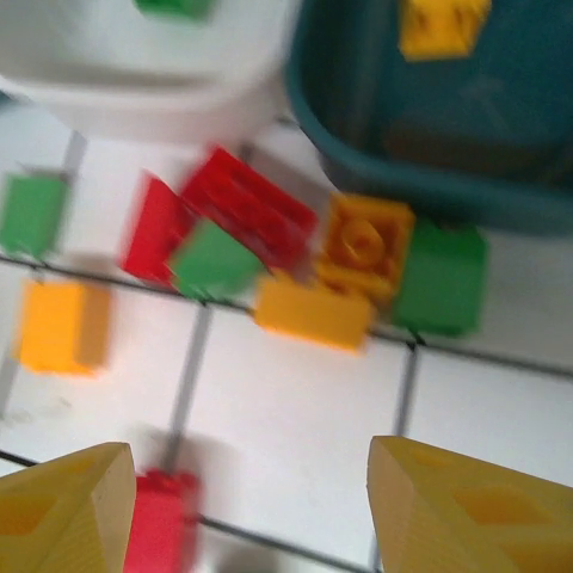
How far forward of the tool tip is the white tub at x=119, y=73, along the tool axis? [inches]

9.1

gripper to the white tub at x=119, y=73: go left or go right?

left

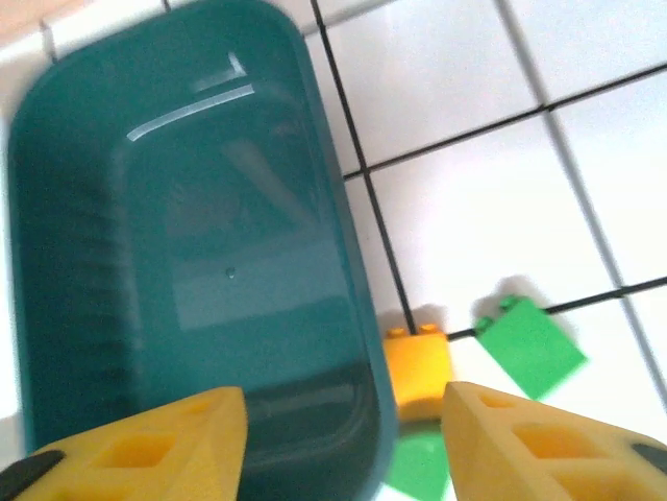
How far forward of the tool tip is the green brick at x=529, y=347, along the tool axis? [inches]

3.1

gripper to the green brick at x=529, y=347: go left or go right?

right

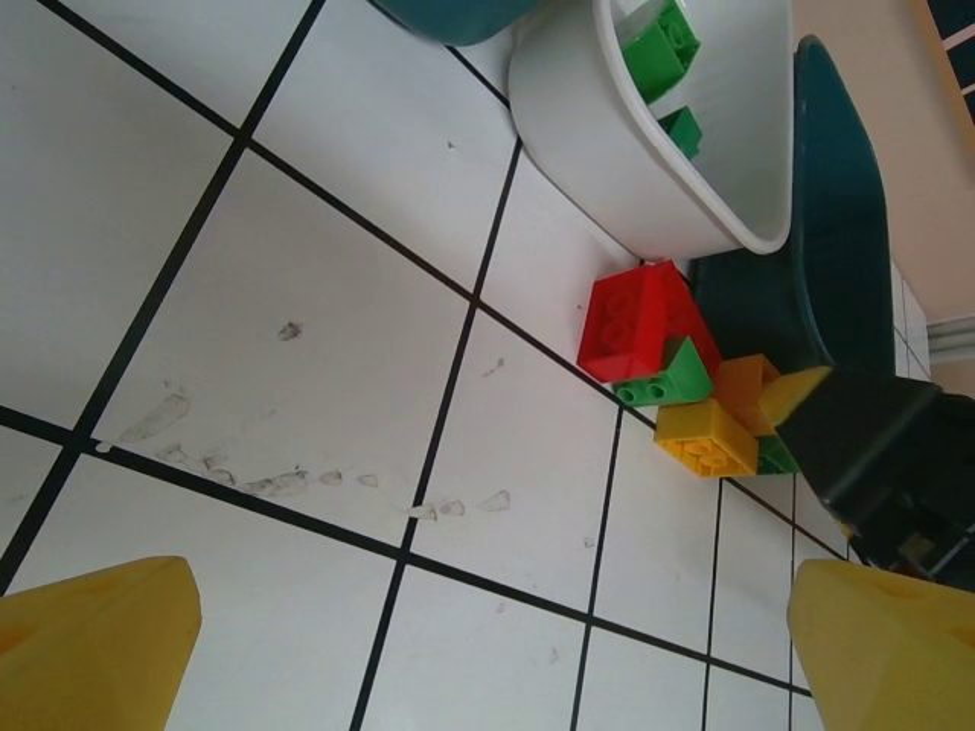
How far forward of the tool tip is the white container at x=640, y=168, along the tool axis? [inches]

7.5

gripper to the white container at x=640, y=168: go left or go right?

right

